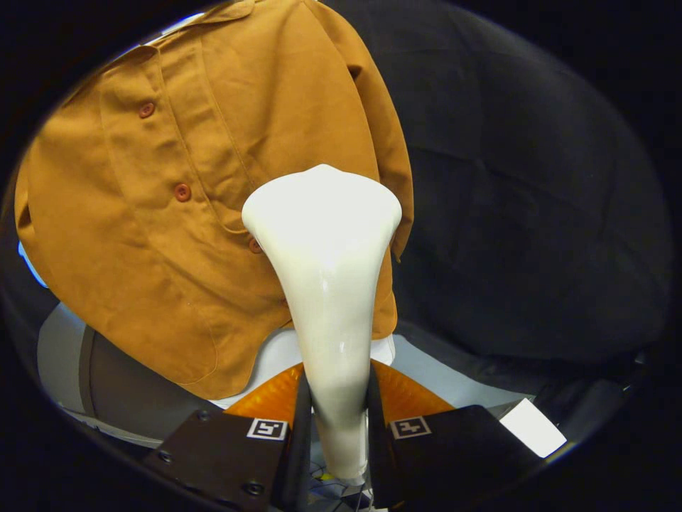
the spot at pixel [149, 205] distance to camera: 5.5in
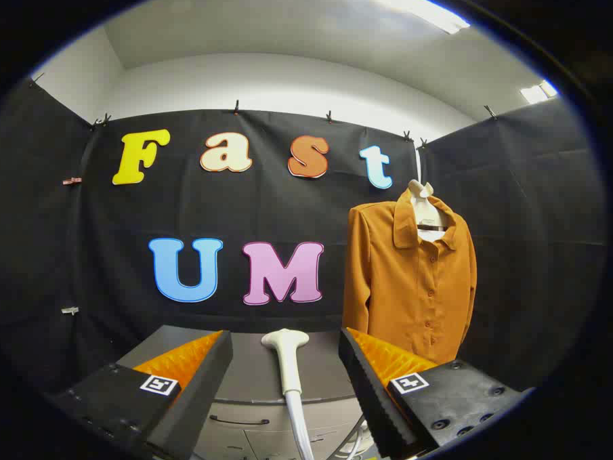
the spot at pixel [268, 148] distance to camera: 37.4in
